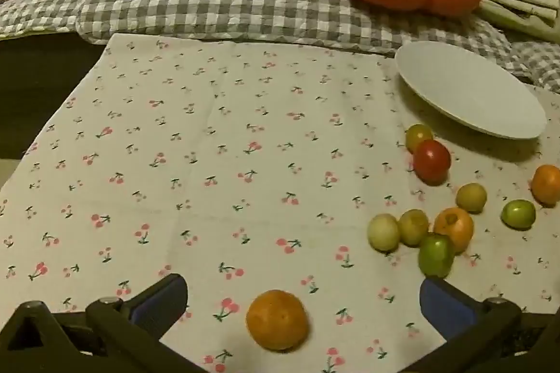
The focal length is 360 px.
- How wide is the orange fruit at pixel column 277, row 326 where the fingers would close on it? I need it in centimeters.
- 3.6 centimeters
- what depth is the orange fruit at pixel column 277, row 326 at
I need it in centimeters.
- 19.7 centimeters
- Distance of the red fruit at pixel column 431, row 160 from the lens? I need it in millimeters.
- 311 millimeters
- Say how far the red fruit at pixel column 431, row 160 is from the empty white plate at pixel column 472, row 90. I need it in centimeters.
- 21.5 centimeters
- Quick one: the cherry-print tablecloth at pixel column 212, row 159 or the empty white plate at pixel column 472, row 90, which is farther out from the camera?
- the empty white plate
